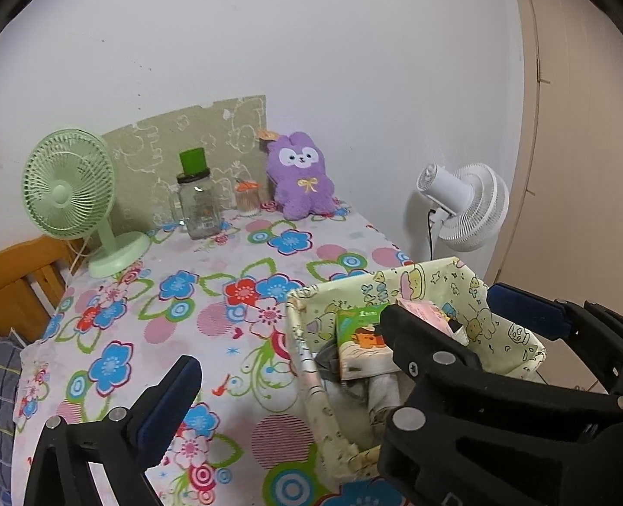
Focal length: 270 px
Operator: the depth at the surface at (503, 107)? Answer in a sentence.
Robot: The z-distance from the camera to the surface at (503, 107) is 75.2 cm.
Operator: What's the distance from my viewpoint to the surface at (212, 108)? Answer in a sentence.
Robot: The depth of the surface at (212, 108) is 53.0 cm.
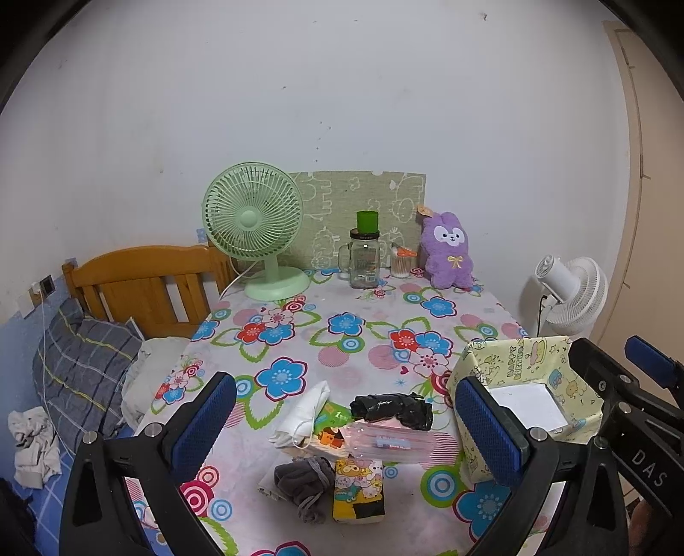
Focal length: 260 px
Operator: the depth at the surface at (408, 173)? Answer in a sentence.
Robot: The z-distance from the camera to the surface at (408, 173) is 65.1 cm.
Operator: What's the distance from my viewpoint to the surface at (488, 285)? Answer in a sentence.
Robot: The depth of the surface at (488, 285) is 81.8 cm.
